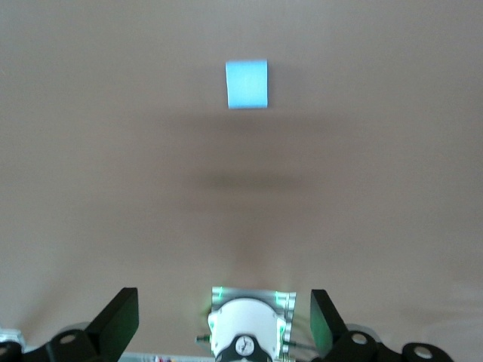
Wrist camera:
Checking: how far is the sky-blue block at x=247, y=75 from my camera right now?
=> I'd say 0.454 m.
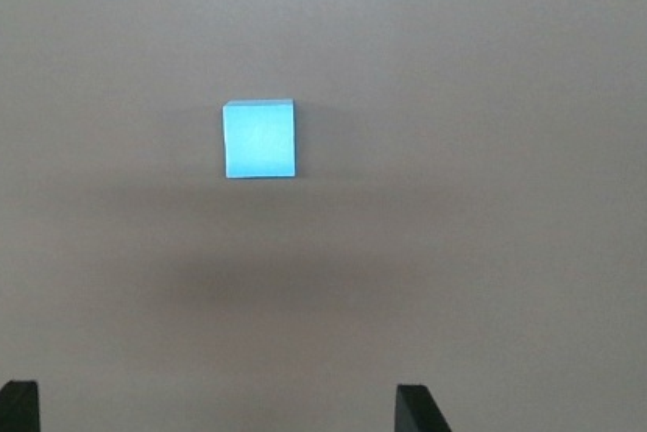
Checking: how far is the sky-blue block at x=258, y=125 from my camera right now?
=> I'd say 0.545 m.
